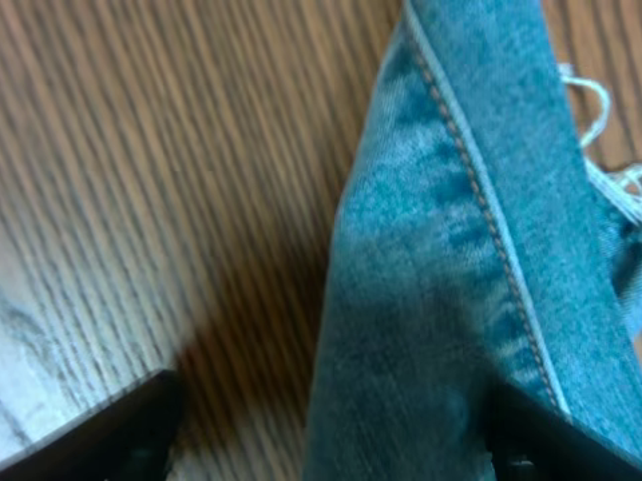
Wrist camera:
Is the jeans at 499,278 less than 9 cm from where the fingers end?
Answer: yep
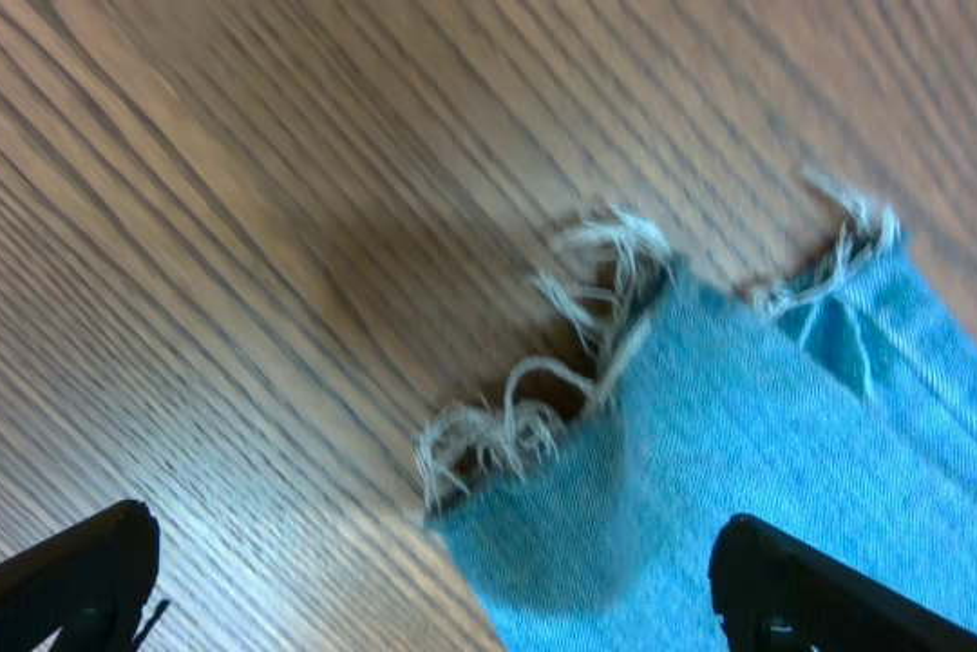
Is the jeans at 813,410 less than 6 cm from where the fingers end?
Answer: nope
